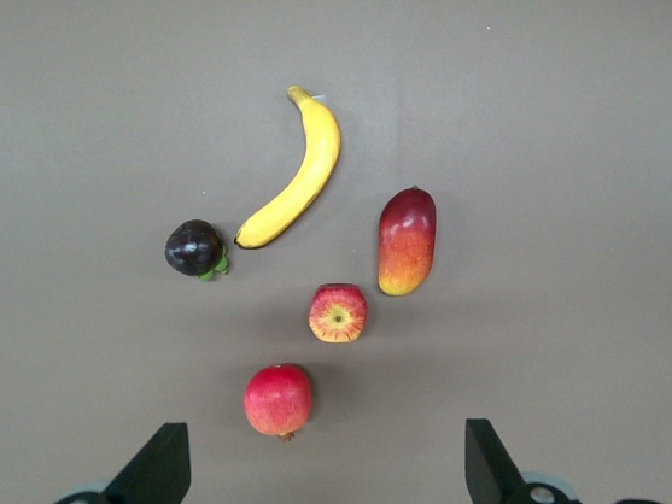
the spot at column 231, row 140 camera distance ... 54.6 centimeters.
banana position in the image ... column 316, row 169
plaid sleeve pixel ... Not in frame.
